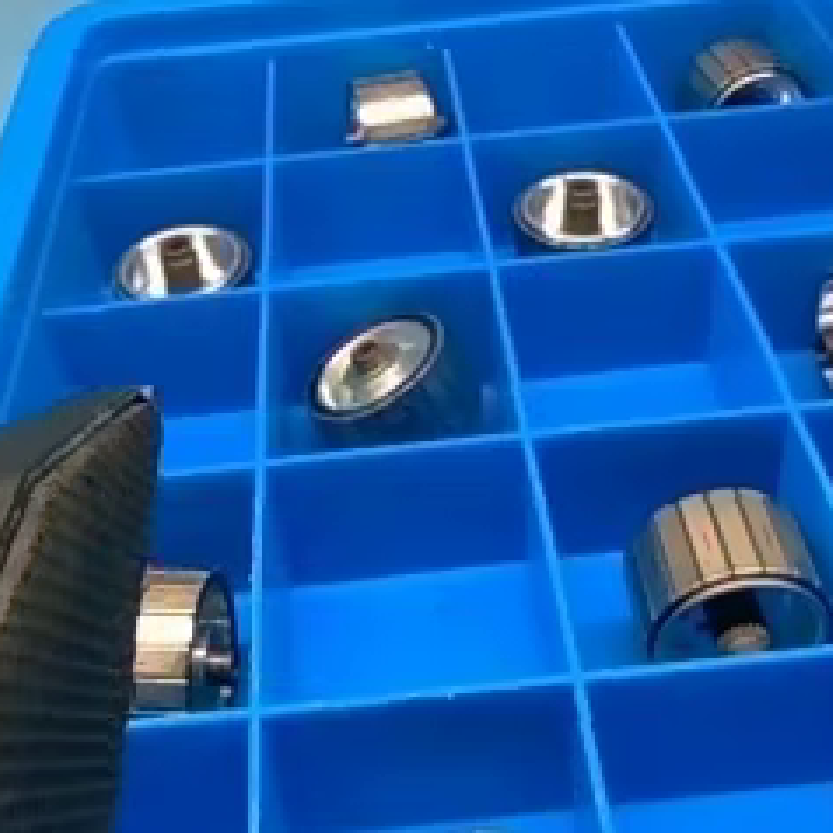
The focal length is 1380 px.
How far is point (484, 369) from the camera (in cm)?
31.1
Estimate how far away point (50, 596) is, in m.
0.078
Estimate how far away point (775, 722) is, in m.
0.225
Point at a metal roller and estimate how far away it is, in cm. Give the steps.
Pixel: (726, 582)
Endpoints: (631, 582), (812, 561)
Apparent size = √((812 - 631)² + (582 - 561)²) = 182 px
Real size ≈ 3.2 cm
Distance = focal length × real size / apparent size = 1380 × 3.2 / 182 = 24.3 cm
